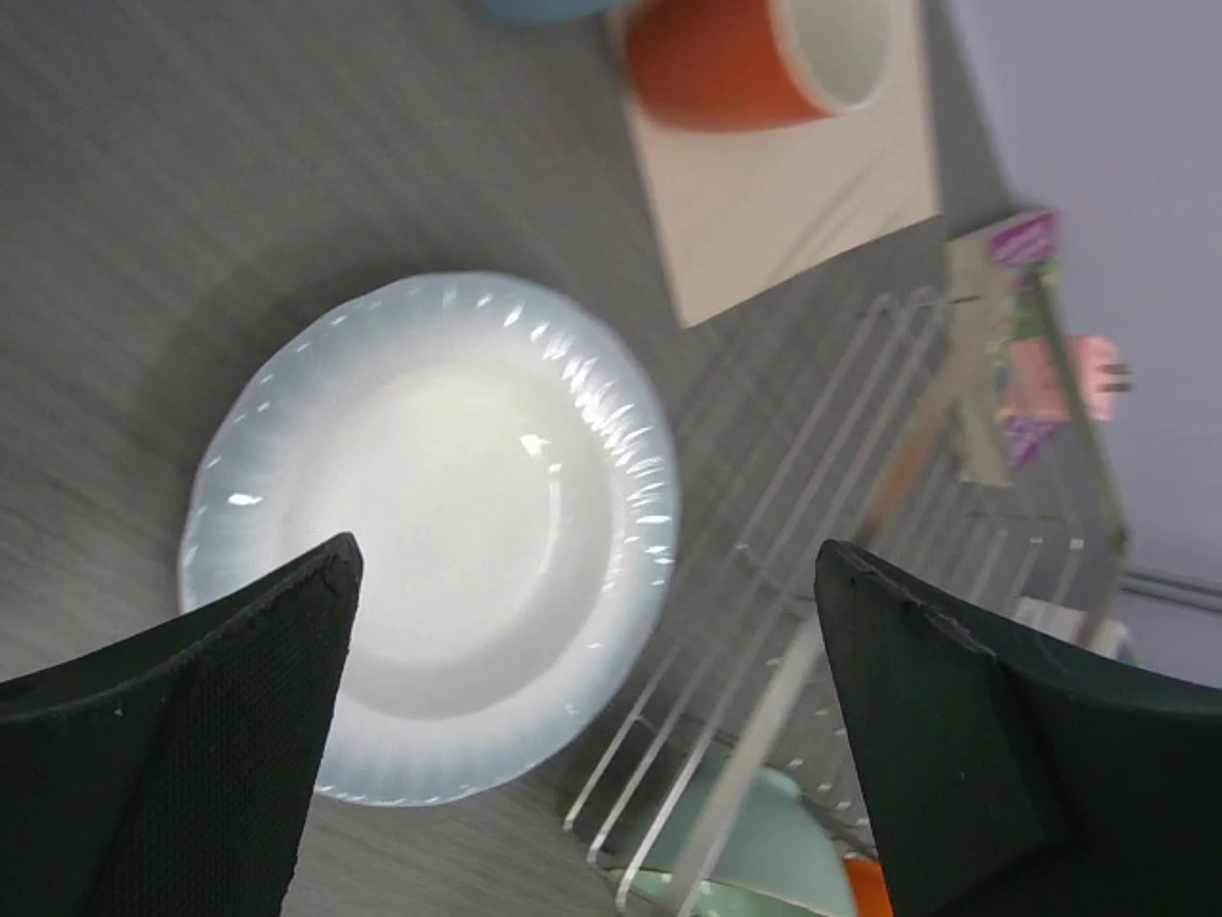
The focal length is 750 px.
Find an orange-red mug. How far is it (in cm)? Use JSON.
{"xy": [715, 65], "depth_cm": 30.0}
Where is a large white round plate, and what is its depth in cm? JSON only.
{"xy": [455, 419], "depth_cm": 30.5}
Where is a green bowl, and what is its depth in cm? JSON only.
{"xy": [778, 868], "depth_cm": 31.3}
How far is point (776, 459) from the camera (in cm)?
46.3
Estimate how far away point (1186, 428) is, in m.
0.71
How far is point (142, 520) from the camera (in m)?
0.25
